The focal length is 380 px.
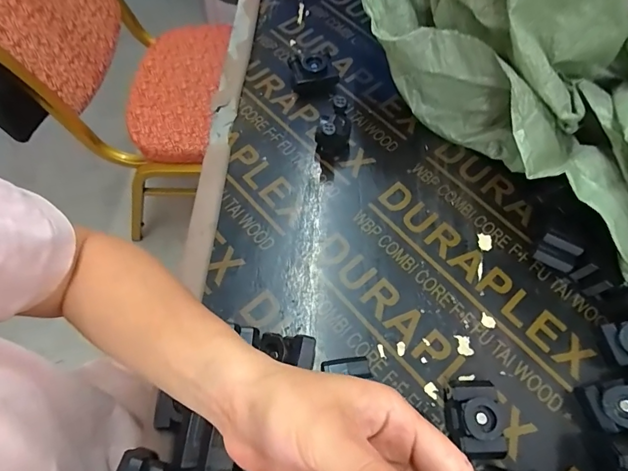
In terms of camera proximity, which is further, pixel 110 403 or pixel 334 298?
pixel 334 298

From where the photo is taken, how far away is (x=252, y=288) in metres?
0.39

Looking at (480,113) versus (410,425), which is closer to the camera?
(410,425)

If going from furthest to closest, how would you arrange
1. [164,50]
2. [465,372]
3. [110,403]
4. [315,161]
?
1. [164,50]
2. [315,161]
3. [465,372]
4. [110,403]

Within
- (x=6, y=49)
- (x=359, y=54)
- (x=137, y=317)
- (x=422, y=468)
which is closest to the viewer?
(x=422, y=468)

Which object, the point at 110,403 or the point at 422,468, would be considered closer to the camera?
the point at 422,468

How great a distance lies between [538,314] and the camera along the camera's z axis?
0.39 m

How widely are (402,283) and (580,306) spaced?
0.18m

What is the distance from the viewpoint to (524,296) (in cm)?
39.5

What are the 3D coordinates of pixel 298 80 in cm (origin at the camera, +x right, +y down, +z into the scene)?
(-1.9, -19.4, 48.0)

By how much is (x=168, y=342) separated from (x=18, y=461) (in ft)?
0.29

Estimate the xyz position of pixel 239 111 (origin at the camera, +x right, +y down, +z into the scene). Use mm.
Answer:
(-95, -157, 487)

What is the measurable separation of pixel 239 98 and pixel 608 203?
41.3cm

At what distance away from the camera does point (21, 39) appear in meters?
0.66

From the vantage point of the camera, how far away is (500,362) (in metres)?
0.37

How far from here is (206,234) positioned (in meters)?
0.41

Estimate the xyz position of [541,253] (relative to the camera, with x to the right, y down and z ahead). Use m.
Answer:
(0.229, 0.018, 0.387)

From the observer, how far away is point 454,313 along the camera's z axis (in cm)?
38.7

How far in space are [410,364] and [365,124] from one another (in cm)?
28.9

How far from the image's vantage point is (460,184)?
452mm

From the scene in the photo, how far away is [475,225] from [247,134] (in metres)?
0.29

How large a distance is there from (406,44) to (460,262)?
22.5 cm

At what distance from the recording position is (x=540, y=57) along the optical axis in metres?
0.32
